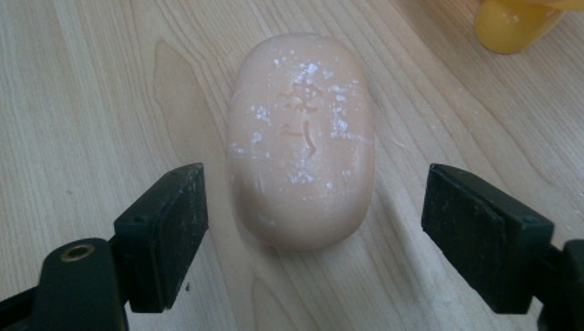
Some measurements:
Estimate the actual length of the pale pink oval soap bar at (300,138). Roughly is fine.
Somewhere around 0.09 m.
Tell me if the pale pink oval soap bar at (300,138) would slide into a 0.1 m opening without touching the sides.
yes
whats closer to the camera the pale pink oval soap bar at (300,138) or the light wooden bench at (83,104)
Should be the pale pink oval soap bar.
